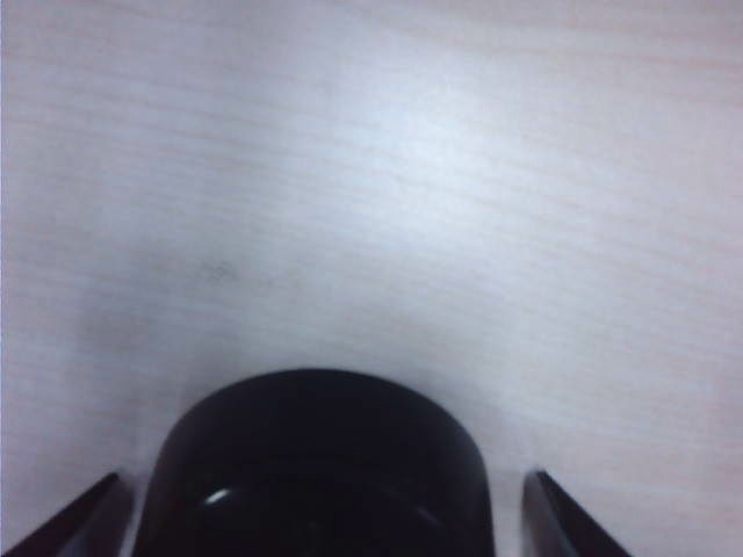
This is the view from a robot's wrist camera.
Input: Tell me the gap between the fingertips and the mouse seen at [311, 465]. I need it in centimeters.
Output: The gap is 2.5 centimeters.
